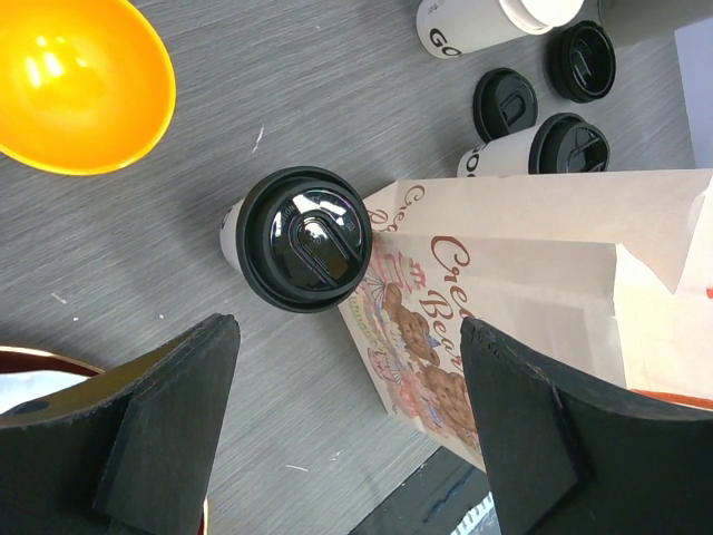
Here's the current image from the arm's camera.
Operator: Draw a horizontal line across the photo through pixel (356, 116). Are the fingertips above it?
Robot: no
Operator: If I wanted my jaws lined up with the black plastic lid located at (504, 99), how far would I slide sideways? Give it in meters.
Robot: 0.163 meters right
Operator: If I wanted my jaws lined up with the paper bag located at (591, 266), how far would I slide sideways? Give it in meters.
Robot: 0.093 meters right
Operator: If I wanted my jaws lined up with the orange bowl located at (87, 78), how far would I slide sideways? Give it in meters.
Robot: 0.168 meters left
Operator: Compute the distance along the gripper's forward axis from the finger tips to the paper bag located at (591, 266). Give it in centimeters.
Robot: around 2.5 centimeters
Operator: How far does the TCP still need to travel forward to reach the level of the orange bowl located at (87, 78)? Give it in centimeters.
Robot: around 19.1 centimeters
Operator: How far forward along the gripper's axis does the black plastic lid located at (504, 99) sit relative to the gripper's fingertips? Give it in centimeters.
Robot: around 35.4 centimeters
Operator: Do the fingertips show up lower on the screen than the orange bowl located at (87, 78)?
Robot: yes
